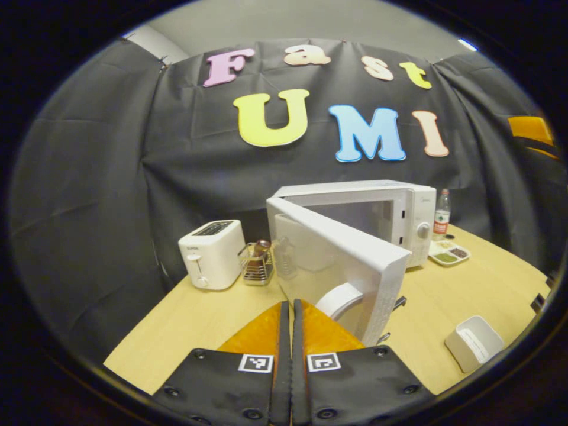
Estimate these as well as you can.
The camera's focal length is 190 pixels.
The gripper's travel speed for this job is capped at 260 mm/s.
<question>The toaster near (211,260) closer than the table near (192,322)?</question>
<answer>no</answer>
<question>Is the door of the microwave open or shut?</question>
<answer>open</answer>
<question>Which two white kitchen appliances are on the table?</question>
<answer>a toaster and a microwave</answer>
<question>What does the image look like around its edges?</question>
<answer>The view is a round fisheye image with dark, black corners.</answer>
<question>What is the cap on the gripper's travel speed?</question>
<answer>260 mm/s</answer>
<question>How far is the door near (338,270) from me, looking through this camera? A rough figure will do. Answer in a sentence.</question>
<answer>That's 157 mm.</answer>
